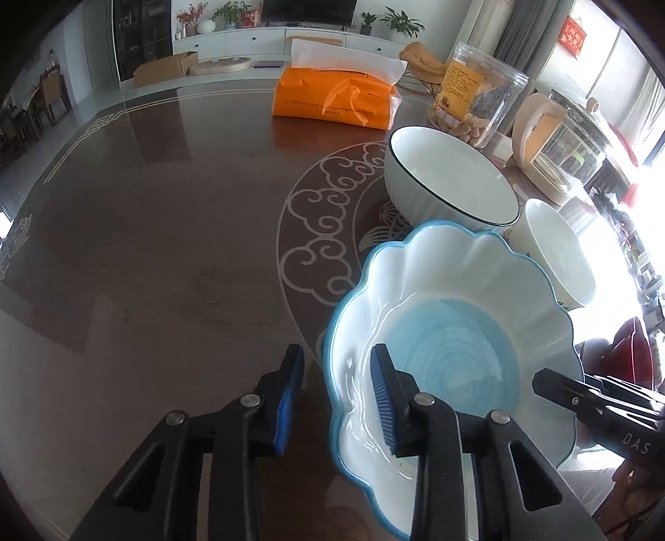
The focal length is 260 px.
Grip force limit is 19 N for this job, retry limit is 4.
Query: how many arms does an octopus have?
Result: An octopus has eight arms.
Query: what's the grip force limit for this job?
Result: The grip force limit is 19 N.
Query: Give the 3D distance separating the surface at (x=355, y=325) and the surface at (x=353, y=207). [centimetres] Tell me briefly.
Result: ~11.6 cm
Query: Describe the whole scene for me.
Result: A black gripper reaches over a glossy dark table with a pale scroll pattern, with one finger over a scalloped white and blue bowl. Two other white bowls, an orange pack of tissues and a clear jar sit further back. Behind the table is a bright room with a white cabinet, potted plants and grey curtains.
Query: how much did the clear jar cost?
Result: Can't tell from the photo.
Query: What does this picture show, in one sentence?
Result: A wrist-camera view of a gripper at a scalloped bowl on a shiny dark table, with more bowls and household items behind it.
